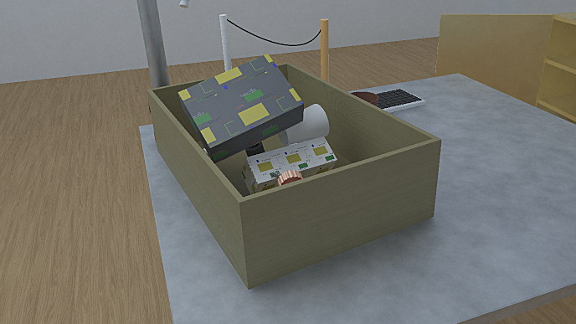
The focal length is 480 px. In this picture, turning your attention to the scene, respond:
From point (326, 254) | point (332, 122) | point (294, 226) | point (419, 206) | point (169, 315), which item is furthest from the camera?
point (169, 315)

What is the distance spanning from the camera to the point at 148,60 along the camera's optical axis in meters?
1.213

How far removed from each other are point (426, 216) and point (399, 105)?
568mm

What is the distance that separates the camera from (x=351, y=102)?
3.608 ft

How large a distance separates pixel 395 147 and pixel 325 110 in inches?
10.85

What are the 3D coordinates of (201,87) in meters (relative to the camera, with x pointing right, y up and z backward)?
(-0.181, 0.156, -1.007)

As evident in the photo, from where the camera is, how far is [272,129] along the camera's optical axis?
3.296 ft

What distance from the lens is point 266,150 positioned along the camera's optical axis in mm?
1246

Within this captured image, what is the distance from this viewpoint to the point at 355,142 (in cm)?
112.9

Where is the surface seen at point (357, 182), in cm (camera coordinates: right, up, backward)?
(11.9, -3.6, -82.4)

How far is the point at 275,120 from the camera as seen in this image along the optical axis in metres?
0.980

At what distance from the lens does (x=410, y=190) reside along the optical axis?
896 mm

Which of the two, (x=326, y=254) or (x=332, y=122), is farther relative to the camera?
(x=332, y=122)

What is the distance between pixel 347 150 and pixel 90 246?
4.442 ft

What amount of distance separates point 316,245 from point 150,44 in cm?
67.9

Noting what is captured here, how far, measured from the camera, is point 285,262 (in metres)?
0.819

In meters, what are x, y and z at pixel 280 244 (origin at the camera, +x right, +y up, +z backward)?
(-0.013, -0.134, -0.796)

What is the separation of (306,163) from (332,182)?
244mm

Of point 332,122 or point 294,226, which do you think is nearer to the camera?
point 294,226

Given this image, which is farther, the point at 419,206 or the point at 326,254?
the point at 419,206

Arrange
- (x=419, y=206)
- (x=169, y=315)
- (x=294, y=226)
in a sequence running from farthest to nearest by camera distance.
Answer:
(x=169, y=315) → (x=419, y=206) → (x=294, y=226)

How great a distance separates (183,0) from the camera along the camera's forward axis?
1.626 metres

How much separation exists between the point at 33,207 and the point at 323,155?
1.830 metres
